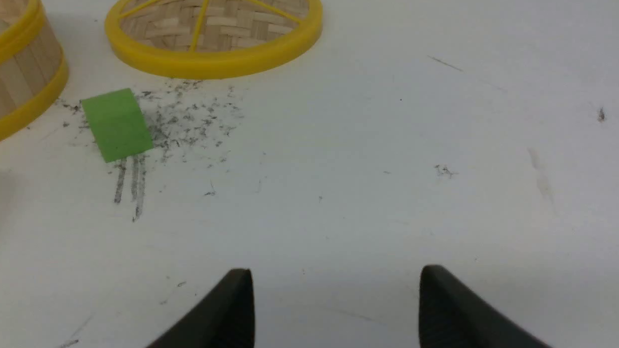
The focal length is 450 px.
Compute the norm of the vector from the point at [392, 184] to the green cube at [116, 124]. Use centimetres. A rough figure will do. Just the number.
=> 17
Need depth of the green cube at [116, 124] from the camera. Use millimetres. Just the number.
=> 282
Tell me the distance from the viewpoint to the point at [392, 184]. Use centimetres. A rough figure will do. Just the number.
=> 28
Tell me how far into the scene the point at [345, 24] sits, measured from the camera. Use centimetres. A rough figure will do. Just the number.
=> 43
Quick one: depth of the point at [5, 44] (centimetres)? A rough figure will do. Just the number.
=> 30
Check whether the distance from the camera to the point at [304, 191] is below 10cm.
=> No.
